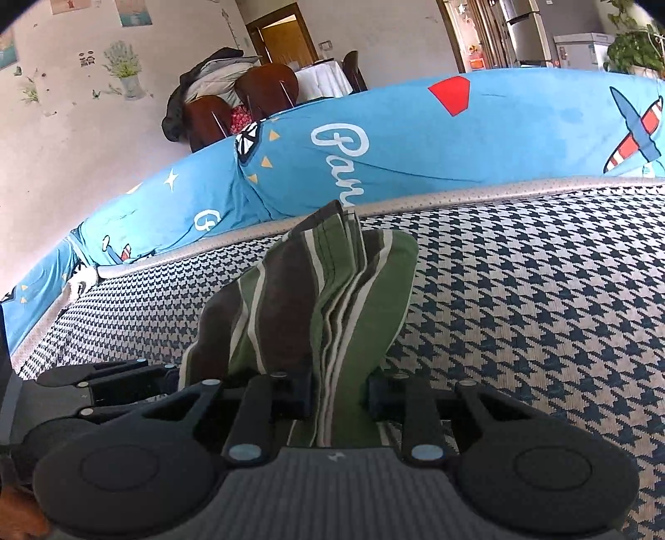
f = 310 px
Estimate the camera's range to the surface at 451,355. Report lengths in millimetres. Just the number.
217
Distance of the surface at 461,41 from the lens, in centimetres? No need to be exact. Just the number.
266
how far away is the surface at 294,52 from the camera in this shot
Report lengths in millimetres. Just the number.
3165
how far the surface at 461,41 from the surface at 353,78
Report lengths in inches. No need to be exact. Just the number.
94
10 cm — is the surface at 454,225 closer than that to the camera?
nope
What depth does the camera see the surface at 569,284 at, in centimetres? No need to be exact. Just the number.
21
